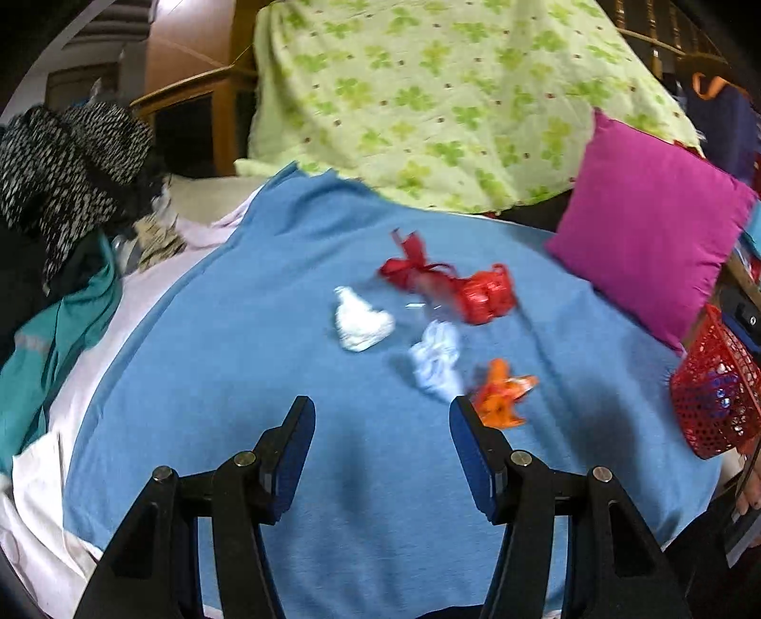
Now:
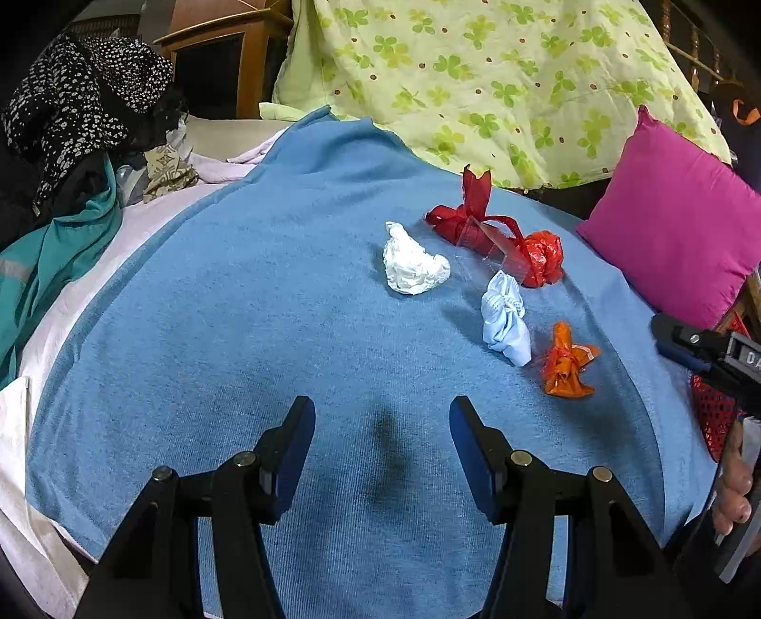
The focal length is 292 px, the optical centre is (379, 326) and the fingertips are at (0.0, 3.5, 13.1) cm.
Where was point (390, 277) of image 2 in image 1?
[341, 336]
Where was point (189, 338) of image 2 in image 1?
[188, 398]
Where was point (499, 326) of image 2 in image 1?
[427, 374]
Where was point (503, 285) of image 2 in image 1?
[438, 333]
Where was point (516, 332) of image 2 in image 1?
[443, 377]
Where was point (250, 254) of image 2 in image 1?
[231, 323]
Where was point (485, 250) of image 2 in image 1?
[431, 296]
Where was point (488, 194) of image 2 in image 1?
[423, 248]
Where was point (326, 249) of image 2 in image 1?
[294, 312]
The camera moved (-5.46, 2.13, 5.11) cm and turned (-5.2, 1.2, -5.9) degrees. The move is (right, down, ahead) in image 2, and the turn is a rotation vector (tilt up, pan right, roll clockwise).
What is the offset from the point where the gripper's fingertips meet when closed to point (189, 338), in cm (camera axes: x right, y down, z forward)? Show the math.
Match in image 1: (188, 398)
Lens distortion: too large to triangulate
Estimated depth: about 18.7 cm
Right of the camera: about -14.4 cm
Down from the camera: about 0.9 cm
From the fingertips = (right, down, depth) - fingertips = (-14.4, 0.9, 18.7) - (0.0, 3.5, 13.1) = (-14.4, -2.6, 5.6) cm
Would the fingertips close on that exact spot? no
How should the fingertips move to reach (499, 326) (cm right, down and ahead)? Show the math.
Match in image 1: (427, 374)
Lens distortion: small
Without the rotation = (427, 374) rotated by (5.2, -1.2, 5.9) degrees = (416, 351)
Disparity in x = 416 - 499 = -83 px
Pixels from centre = 416 - 379 = 37 px
Depth = (focal length * move right - pixels from centre * move ahead) / disparity = (292 * (-5.46) - 37 * 5.11) / (-83) = (-1594.32 - 189.07) / (-83) = -1783.39 / (-83) = 21.5 cm
Right of the camera: about 9.3 cm
Down from the camera: about 0.0 cm
From the fingertips = (right, down, depth) - fingertips = (9.3, 0.0, 21.5) - (0.0, 3.5, 13.1) = (9.3, -3.5, 8.4) cm
Would the fingertips close on that exact spot? no
